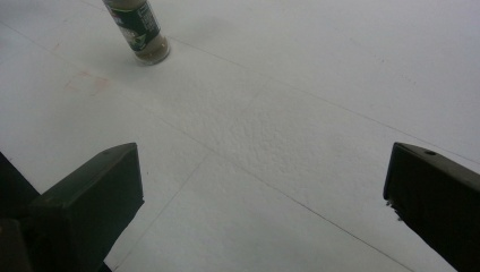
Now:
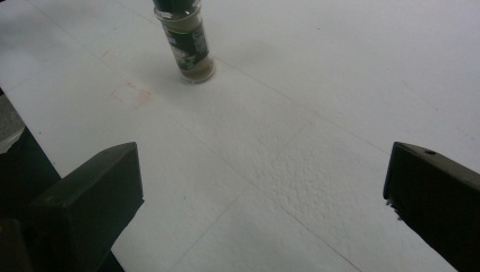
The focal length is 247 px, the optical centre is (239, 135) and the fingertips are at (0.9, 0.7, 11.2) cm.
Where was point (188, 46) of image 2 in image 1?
[136, 25]
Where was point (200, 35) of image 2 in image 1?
[147, 12]
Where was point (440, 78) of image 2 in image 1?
[385, 32]
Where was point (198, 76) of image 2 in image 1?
[153, 56]
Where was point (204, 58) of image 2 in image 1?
[155, 36]
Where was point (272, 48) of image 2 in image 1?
[225, 22]
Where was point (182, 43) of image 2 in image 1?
[129, 22]
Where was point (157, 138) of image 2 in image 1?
[117, 122]
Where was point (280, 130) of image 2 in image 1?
[237, 98]
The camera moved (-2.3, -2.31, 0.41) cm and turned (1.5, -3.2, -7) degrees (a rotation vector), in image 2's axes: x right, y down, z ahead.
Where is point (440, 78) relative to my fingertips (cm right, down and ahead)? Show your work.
In image 1: (385, 32)
Lens distortion: small
Without the rotation = (385, 32) rotated by (-1.5, 3.2, 7) degrees = (414, 56)
Shift in x = 414 - 440 = -26 px
Pixels from centre = 414 - 239 = 175 px
Depth = (focal length · move right - pixels from centre · move ahead) / shift = (247 · (-2.3) - 175 · 0.41) / (-26) = (-568.1 - 71.75) / (-26) = -639.85 / (-26) = 24.6 cm
Right of the camera ≈ 20.3 cm
Down from the camera ≈ -5.7 cm
Offset = (right, down, depth) - fingertips = (20.3, -5.7, 24.6) - (0.9, 0.7, 11.2) = (19.4, -6.4, 13.4) cm
Between the fingers? no
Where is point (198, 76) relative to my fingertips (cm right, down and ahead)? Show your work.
In image 1: (153, 56)
Lens distortion: small
Without the rotation = (153, 56) rotated by (-1.5, 3.2, 7) degrees = (178, 56)
Shift in x = 178 - 198 = -20 px
Pixels from centre = 178 - 239 = -61 px
Depth = (focal length · move right - pixels from centre · move ahead) / shift = (247 · (-2.3) - (-61) · 0.41) / (-20) = (-568.1 - (-25.01)) / (-20) = -543.09 / (-20) = 27.2 cm
Right of the camera = (x - centre x) · depth / focal length = (198 - 239) · 27.2 / 247 = -4.5 cm
Down from the camera = (y - centre y) · depth / focal length = (76 - 135) · 27.2 / 247 = -6.5 cm
Offset = (right, down, depth) - fingertips = (-4.5, -6.5, 27.2) - (0.9, 0.7, 11.2) = (-5.4, -7.2, 16.0) cm
Between the fingers? no
